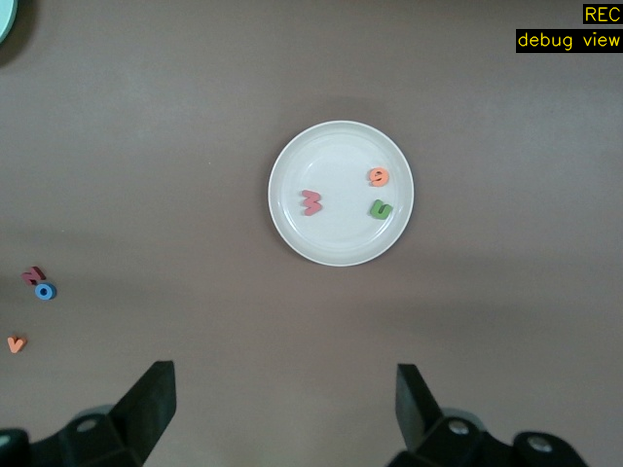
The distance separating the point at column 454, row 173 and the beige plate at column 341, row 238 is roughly 18.4cm.
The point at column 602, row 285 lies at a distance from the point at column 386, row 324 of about 32.7cm.
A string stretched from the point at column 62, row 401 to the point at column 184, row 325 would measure 24.2cm.
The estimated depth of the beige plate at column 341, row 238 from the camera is 54.3cm.
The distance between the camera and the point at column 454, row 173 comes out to 53.1cm.
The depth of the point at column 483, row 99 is 51.4cm.
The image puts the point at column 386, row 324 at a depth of 57.1cm.
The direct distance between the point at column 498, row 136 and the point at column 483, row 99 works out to 5.6cm.
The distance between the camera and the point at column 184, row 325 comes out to 57.3cm.
